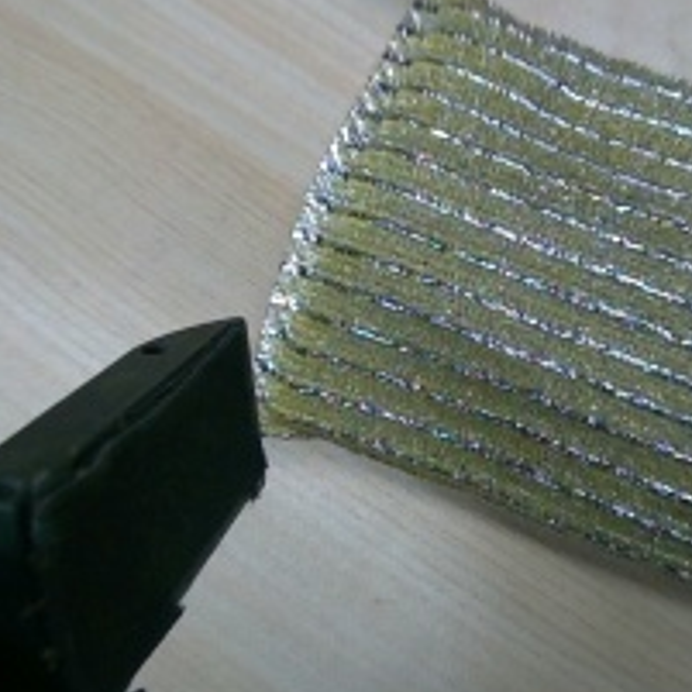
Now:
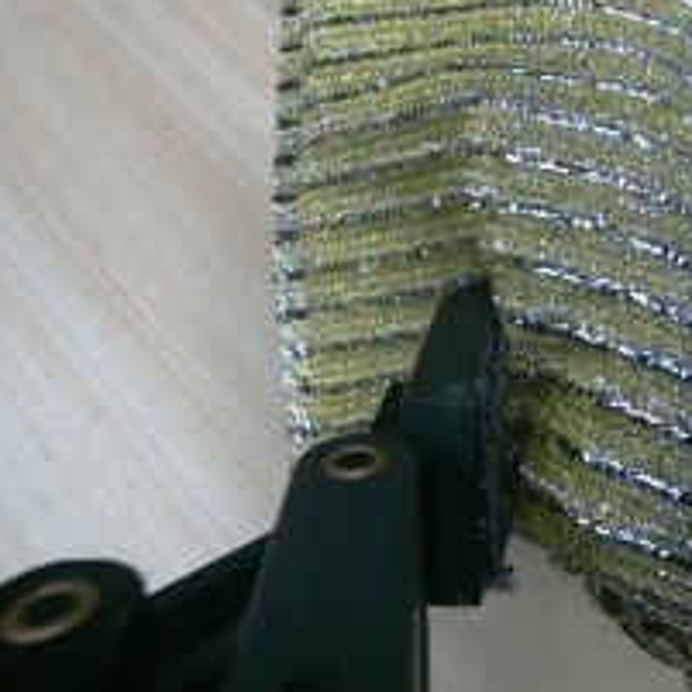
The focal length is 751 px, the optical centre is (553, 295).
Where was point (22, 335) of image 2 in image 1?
out of view
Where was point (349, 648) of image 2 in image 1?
on the gripper
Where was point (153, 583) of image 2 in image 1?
out of view
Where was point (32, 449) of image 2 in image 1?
out of view
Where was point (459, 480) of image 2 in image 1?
on the gripper
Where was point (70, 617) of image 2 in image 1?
on the gripper
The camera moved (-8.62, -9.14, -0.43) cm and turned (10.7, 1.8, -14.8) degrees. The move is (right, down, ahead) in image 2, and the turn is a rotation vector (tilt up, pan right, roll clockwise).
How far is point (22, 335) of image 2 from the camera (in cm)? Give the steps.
In image 1: out of view, so can't triangulate
Estimated depth: about 17.1 cm
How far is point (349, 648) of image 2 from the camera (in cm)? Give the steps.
In image 1: it moves with the camera, so can't triangulate
Estimated depth: about 4.9 cm
